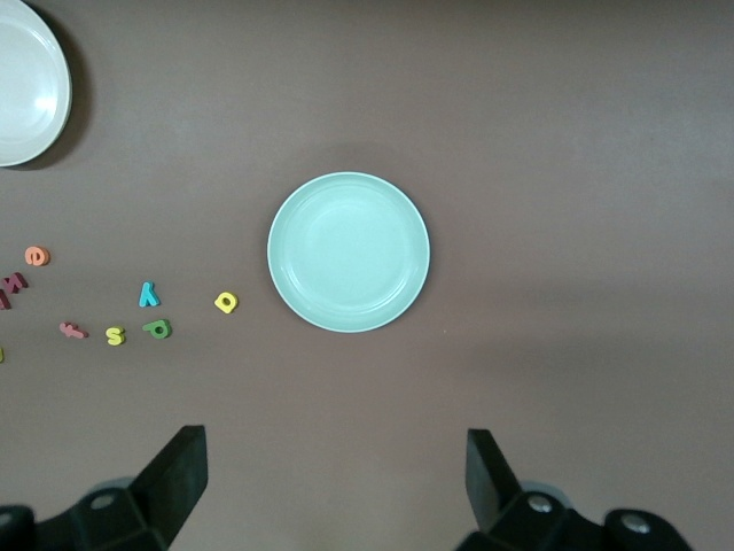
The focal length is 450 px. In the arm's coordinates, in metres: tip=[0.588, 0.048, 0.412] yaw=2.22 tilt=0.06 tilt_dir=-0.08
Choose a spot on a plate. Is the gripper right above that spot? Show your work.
Plate: at (348, 241)
Where the gripper would land: (371, 272)
Gap right in the picture ≈ -0.029 m
Gap up in the picture ≈ 0.040 m
Picture right, in the arm's axes = (cos(yaw), sin(yaw)) = (cos(2.22), sin(2.22)) = (-0.605, 0.797)
Picture up, in the arm's axes = (-sin(yaw), cos(yaw)) = (-0.797, -0.605)
Move = gap right · picture right + gap up · picture up = -0.029 · (-0.605, 0.797) + 0.040 · (-0.797, -0.605) = (-0.014, -0.047) m
New position = tip + move = (0.588, 0.048) + (-0.014, -0.047) = (0.574, 0.001) m
Distance to move = √((-0.014)² + (-0.047)²) = 0.049 m
Lined up (within 0.02 m)? 0.049 ≥ 0.02, so no
